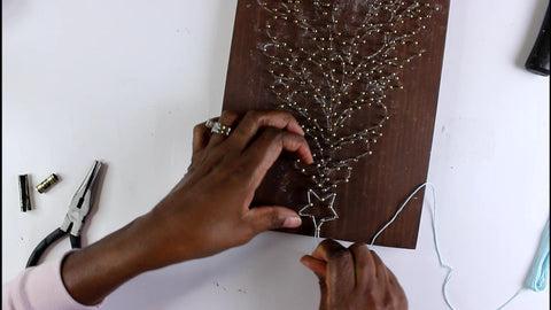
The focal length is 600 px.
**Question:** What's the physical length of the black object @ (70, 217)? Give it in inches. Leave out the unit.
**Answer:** 5.9

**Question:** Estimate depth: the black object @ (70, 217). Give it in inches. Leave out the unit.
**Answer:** 28.1

